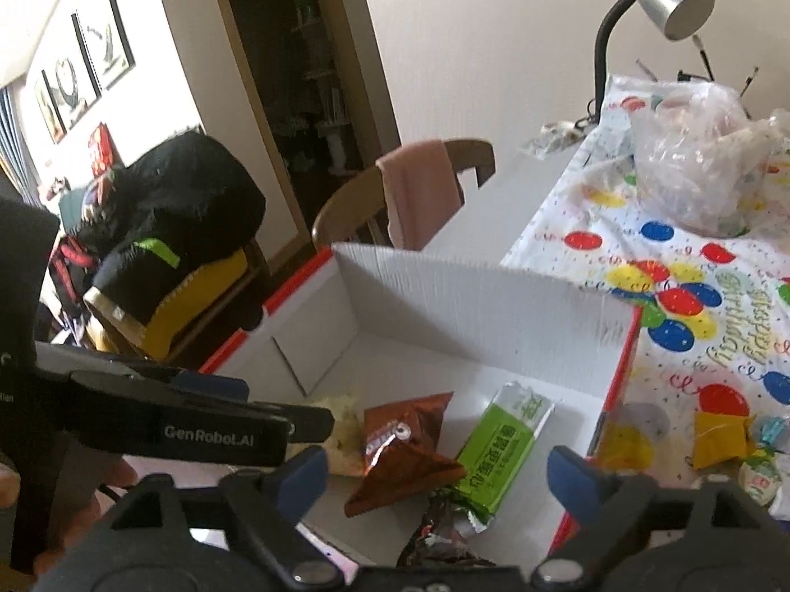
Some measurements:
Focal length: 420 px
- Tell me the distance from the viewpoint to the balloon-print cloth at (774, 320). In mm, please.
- 343 millimeters or so.
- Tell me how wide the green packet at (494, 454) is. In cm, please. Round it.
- Approximately 4 centimeters.
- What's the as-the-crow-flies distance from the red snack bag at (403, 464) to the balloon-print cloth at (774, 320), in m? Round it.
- Best guess: 0.41 meters.
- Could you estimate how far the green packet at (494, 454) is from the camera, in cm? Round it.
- The camera is 29 centimeters from the green packet at (494, 454).
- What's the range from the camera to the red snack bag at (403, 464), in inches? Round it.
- 11 inches.
